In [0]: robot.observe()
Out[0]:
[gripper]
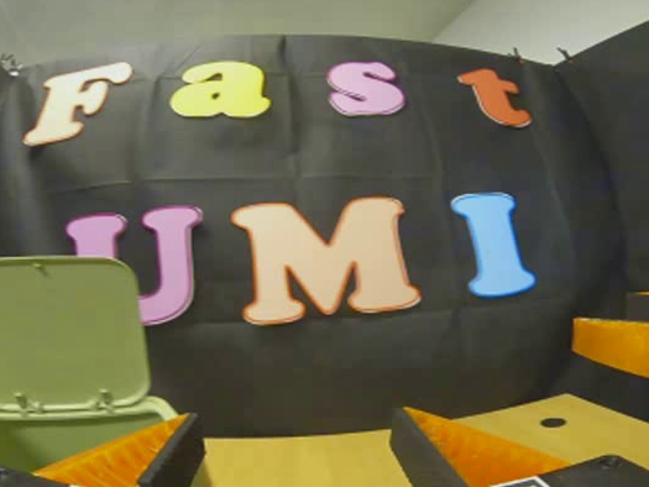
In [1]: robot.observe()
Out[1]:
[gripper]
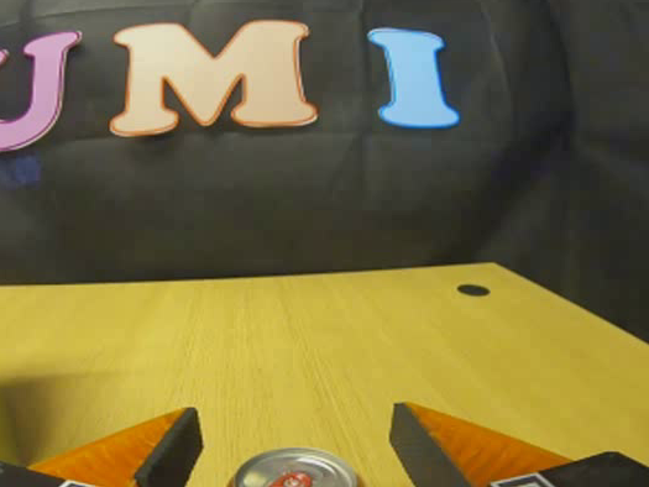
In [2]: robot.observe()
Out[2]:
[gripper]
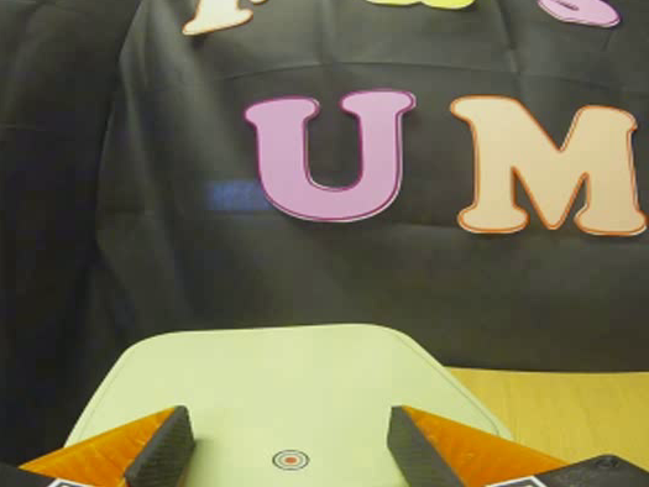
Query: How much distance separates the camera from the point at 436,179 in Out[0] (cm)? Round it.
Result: 86 cm.
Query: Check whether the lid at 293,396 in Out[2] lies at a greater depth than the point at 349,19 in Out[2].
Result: Nope.
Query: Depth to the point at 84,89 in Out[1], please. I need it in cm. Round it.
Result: 55 cm.
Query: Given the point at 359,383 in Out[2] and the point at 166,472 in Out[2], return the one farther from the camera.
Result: The point at 359,383 in Out[2].
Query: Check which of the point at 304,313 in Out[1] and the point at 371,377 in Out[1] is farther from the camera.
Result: The point at 304,313 in Out[1].
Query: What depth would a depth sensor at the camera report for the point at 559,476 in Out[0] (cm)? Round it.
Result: 7 cm.
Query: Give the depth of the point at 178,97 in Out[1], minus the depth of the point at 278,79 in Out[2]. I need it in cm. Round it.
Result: -12 cm.
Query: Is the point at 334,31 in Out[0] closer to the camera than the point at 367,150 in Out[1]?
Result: Nope.
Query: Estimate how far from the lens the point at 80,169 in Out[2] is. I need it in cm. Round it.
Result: 71 cm.
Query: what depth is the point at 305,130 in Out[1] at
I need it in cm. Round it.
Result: 67 cm.
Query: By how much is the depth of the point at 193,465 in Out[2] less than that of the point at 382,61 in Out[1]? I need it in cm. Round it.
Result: 54 cm.
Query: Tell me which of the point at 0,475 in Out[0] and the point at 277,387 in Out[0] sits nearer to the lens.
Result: The point at 0,475 in Out[0].
